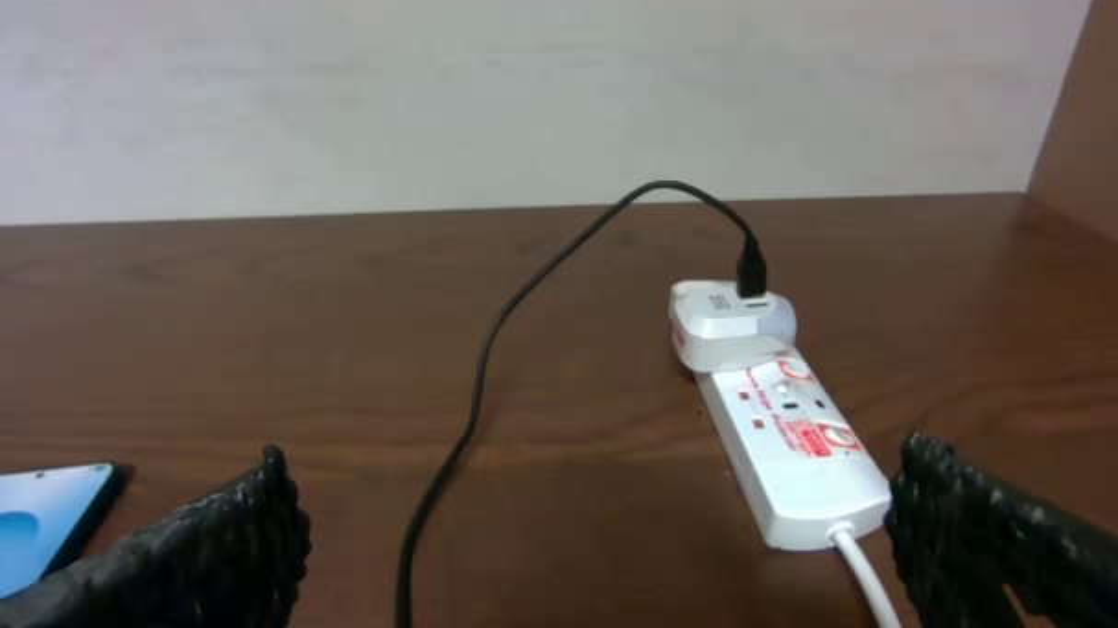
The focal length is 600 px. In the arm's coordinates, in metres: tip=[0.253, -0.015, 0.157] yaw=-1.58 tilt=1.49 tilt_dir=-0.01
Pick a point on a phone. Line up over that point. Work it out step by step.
Phone: at (46, 511)
Spot straight below the gripper: below the picture
Gap right in the picture: about -0.257 m
Gap up in the picture: about 0.128 m
Picture right, in the arm's axes = (cos(yaw), sin(yaw)) = (cos(-1.58), sin(-1.58)) = (-0.009, -1.000)
Picture up, in the arm's axes = (-sin(yaw), cos(yaw)) = (1.000, -0.009)
Move = gap right * picture right + gap up * picture up = -0.257 * (-0.009, -1.000) + 0.128 * (1.000, -0.009) = (0.130, 0.256) m
Target = tip + move = (0.253, -0.015) + (0.130, 0.256) = (0.383, 0.241) m
Length of the move = sqrt(0.130^2 + 0.256^2) = 0.287 m
Lined up to begin with (within 0.02 m)? 0.287 >= 0.02, so no
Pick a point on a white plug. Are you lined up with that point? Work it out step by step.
White plug: at (728, 321)
Spot straight below the gripper: below the picture
Gap right in the picture: about 0.079 m
Gap up in the picture: about 0.220 m
Picture right, in the arm's axes = (cos(yaw), sin(yaw)) = (cos(-1.58), sin(-1.58)) = (-0.009, -1.000)
Picture up, in the arm's axes = (-sin(yaw), cos(yaw)) = (1.000, -0.009)
Move = gap right * picture right + gap up * picture up = 0.079 * (-0.009, -1.000) + 0.220 * (1.000, -0.009) = (0.219, -0.081) m
Target = tip + move = (0.253, -0.015) + (0.219, -0.081) = (0.472, -0.096) m
Length of the move = sqrt(0.219^2 + (-0.081)^2) = 0.233 m
Lined up (within 0.02 m)? 0.233 >= 0.02, so no
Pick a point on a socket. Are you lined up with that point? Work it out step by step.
Socket: at (791, 437)
Spot straight below the gripper: below the picture
Gap right in the picture: about 0.102 m
Gap up in the picture: about 0.164 m
Picture right, in the arm's axes = (cos(yaw), sin(yaw)) = (cos(-1.58), sin(-1.58)) = (-0.009, -1.000)
Picture up, in the arm's axes = (-sin(yaw), cos(yaw)) = (1.000, -0.009)
Move = gap right * picture right + gap up * picture up = 0.102 * (-0.009, -1.000) + 0.164 * (1.000, -0.009) = (0.163, -0.103) m
Target = tip + move = (0.253, -0.015) + (0.163, -0.103) = (0.416, -0.118) m
Length of the move = sqrt(0.163^2 + (-0.103)^2) = 0.193 m
Lined up (within 0.02 m)? 0.193 >= 0.02, so no
